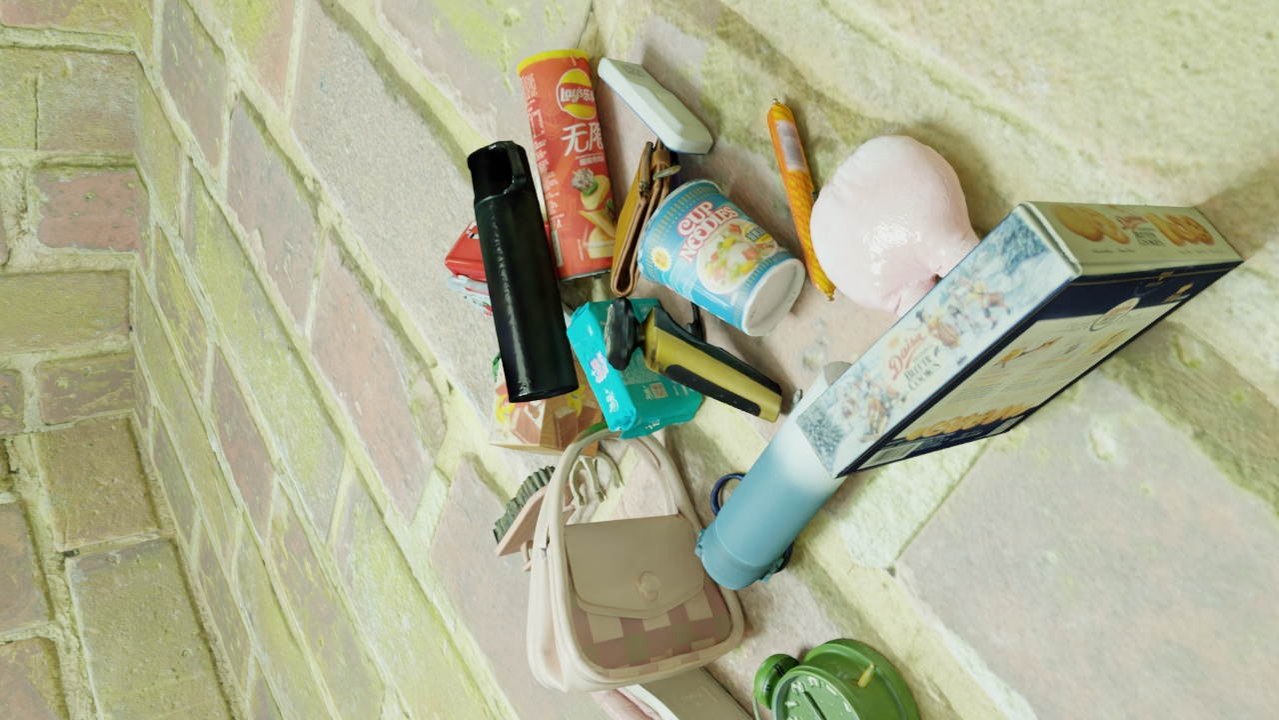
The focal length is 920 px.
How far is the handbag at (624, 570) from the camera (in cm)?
83.4
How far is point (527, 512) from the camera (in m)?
1.019
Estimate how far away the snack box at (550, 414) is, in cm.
95.6
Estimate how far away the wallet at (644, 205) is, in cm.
79.7
